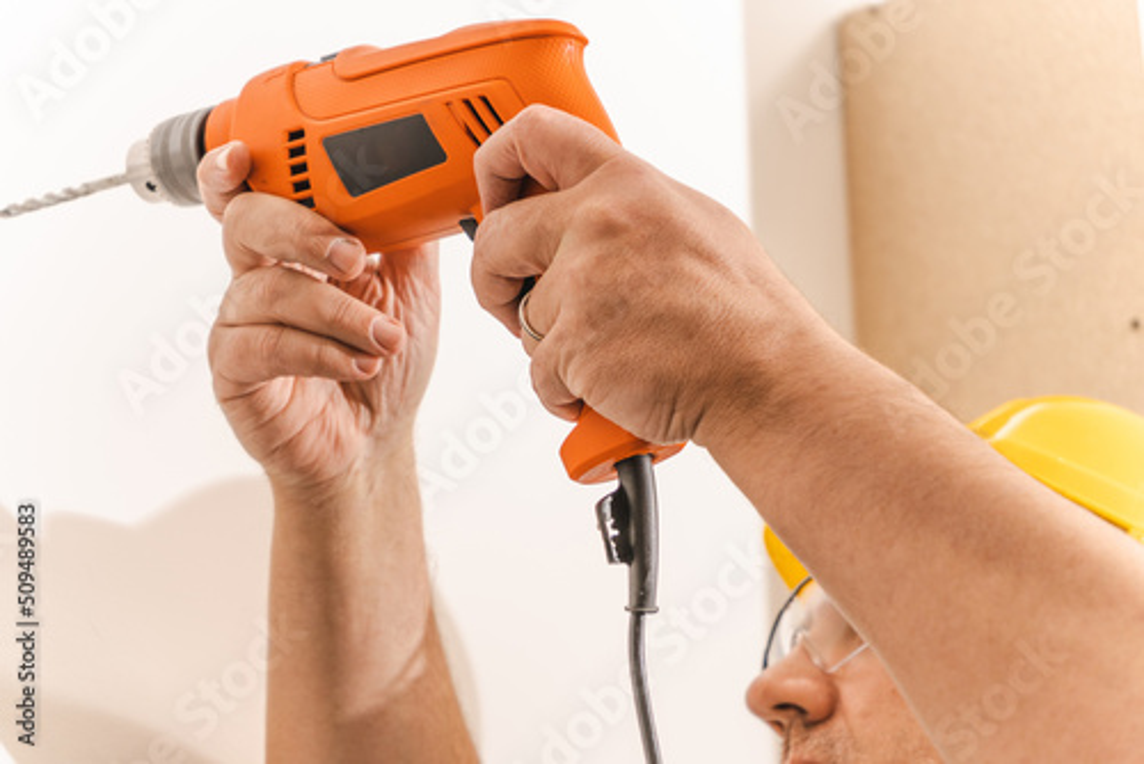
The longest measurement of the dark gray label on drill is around 5.0 cm.
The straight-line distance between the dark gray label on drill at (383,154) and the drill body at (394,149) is 0.6 cm.
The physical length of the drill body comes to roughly 27.9 cm.
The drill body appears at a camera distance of 72.2 cm.
